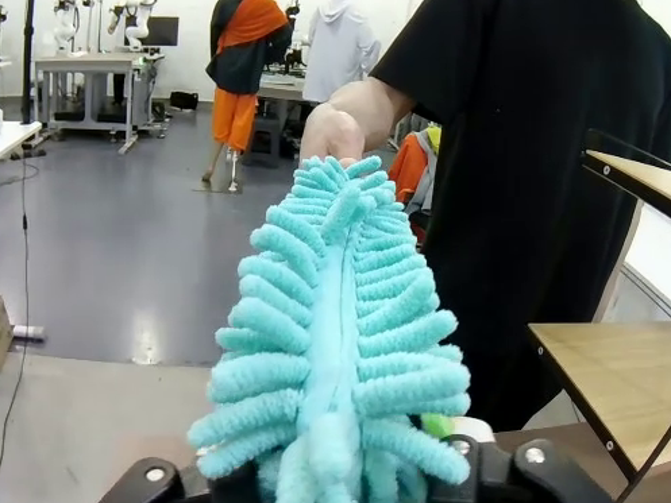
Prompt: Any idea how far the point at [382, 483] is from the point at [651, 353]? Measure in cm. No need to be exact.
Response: I'd say 48 centimeters.

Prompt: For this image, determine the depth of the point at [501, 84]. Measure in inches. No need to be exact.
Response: I'd estimate 23 inches.

